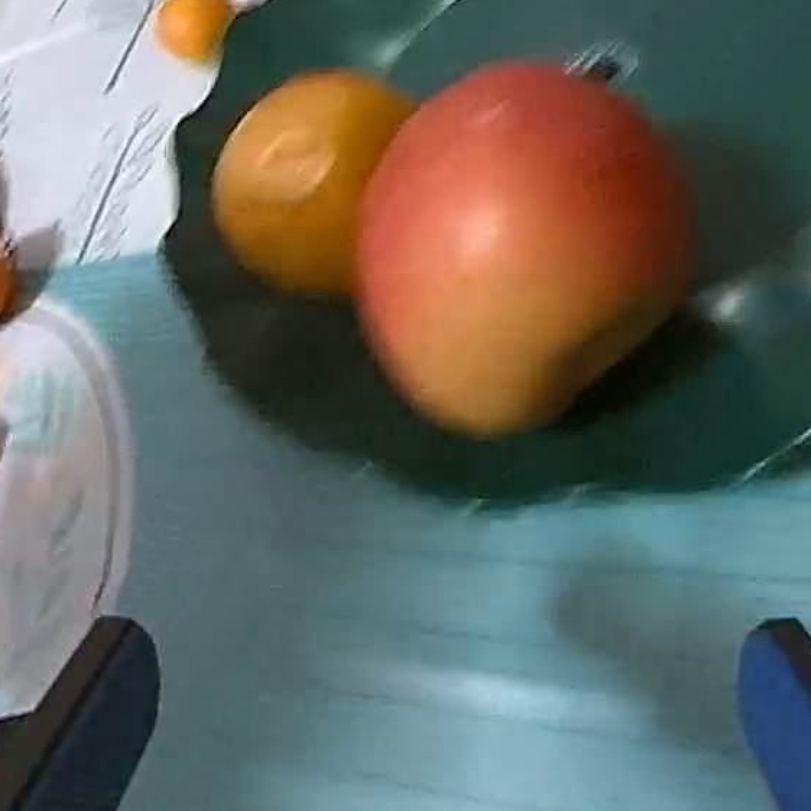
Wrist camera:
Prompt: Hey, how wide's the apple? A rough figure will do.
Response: About 0.06 m

